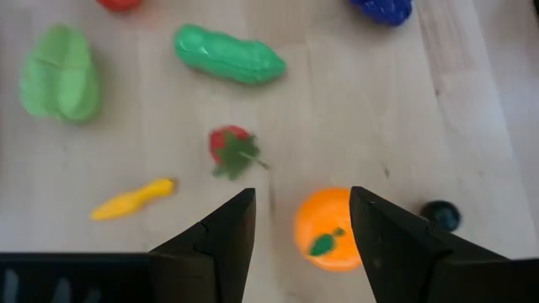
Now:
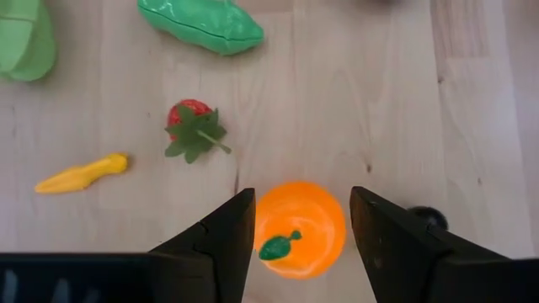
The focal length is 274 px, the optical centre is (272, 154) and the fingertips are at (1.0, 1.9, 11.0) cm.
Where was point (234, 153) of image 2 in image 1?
[270, 169]
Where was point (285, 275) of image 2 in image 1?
[331, 268]
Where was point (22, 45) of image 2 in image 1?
[77, 89]
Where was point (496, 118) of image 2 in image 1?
[487, 121]
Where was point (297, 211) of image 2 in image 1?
[337, 212]
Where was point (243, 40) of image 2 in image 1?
[269, 72]
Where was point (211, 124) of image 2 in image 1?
[250, 144]
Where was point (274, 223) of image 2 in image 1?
[318, 223]
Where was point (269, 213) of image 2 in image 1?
[314, 215]
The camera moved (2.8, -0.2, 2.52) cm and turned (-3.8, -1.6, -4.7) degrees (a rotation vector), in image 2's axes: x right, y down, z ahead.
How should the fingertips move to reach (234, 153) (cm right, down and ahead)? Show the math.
Same point in image 1: (270, 169)
Lens distortion: small
Without the rotation = (270, 169) rotated by (3.8, 1.6, 4.7) degrees = (277, 151)
Shift in x = 277 - 234 = 43 px
Pixels from centre = 277 - 272 = 5 px
Depth = (focal length · move right - pixels from centre · move ahead) / shift = (274 · 2.8 - 5 · 2.52) / 43 = (767.2 - 12.6) / 43 = 754.6 / 43 = 17.5 cm
Right of the camera = (x - centre x) · depth / focal length = (234 - 272) · 17.5 / 274 = -2.4 cm
Down from the camera = (y - centre y) · depth / focal length = (153 - 154) · 17.5 / 274 = -0.1 cm
From the fingertips = (right, down, depth) - fingertips = (-2.4, -0.1, 17.5) - (1.0, 1.9, 11.0) = (-3.4, -2.0, 6.5) cm
Between the fingers? no
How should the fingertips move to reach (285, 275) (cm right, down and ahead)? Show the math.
Same point in image 1: (331, 268)
Lens distortion: small
Without the rotation = (331, 268) rotated by (3.8, 1.6, 4.7) degrees = (329, 252)
Shift in x = 329 - 285 = 44 px
Pixels from centre = 329 - 272 = 57 px
Depth = (focal length · move right - pixels from centre · move ahead) / shift = (274 · 2.8 - 57 · 2.52) / 44 = (767.2 - 143.64) / 44 = 623.56 / 44 = 14.2 cm
Right of the camera = (x - centre x) · depth / focal length = (285 - 272) · 14.2 / 274 = 0.7 cm
Down from the camera = (y - centre y) · depth / focal length = (275 - 154) · 14.2 / 274 = 6.3 cm
From the fingertips = (right, down, depth) - fingertips = (0.7, 6.3, 14.2) - (1.0, 1.9, 11.0) = (-0.3, 4.4, 3.2) cm
Between the fingers? no
